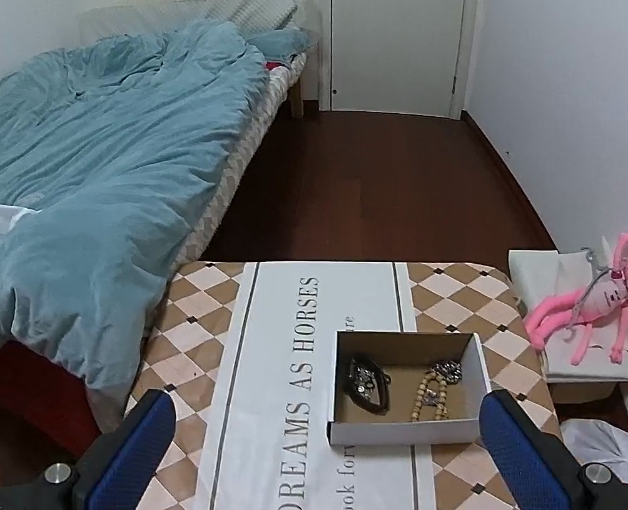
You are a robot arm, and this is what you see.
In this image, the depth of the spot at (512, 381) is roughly 44.6 centimeters.
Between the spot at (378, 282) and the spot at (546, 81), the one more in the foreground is the spot at (378, 282).
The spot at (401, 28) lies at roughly 193.3 centimeters from the camera.
